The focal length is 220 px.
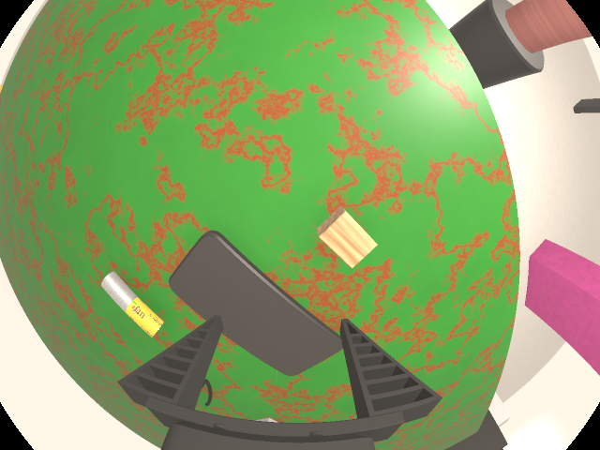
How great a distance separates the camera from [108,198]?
0.444 feet

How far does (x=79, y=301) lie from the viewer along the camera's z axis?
17.4 centimetres

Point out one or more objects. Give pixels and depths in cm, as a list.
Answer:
- phone (251, 307): 14.7 cm
- battery (131, 304): 14.4 cm
- block (346, 237): 12.1 cm

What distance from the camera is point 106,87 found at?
10.9 centimetres

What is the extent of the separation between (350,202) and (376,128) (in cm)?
5.0

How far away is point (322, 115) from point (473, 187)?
0.126m

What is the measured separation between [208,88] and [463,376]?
0.431 metres

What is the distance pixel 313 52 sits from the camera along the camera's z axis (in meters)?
0.108

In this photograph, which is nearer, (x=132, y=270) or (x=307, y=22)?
(x=307, y=22)

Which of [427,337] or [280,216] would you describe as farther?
[427,337]

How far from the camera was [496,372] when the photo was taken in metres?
0.201

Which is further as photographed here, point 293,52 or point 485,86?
point 485,86

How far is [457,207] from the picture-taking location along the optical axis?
13.2 cm

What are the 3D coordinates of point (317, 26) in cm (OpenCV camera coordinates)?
(1.2, -13.2, 10.2)

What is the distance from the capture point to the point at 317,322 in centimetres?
15.1

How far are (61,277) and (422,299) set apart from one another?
17.45 inches

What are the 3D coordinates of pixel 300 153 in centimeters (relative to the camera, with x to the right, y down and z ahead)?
(0.0, -4.3, 12.6)

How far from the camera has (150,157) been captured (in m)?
0.127
